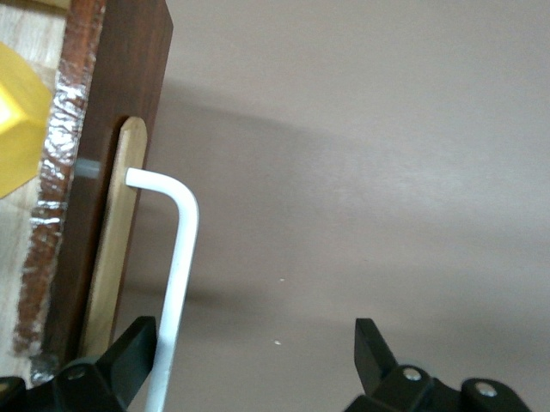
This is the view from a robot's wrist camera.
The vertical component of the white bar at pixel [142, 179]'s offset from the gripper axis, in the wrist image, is 77mm up.
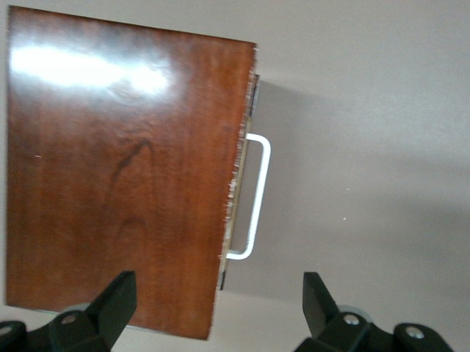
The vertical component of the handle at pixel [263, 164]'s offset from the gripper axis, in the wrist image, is 63mm up.
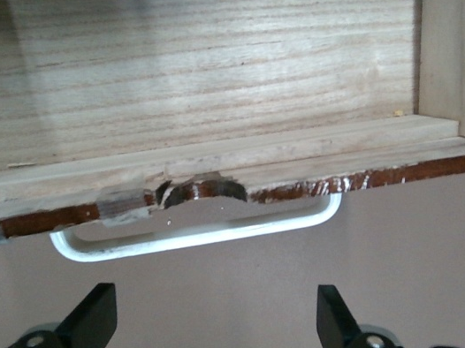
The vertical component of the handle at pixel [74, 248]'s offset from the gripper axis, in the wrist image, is 19mm up.
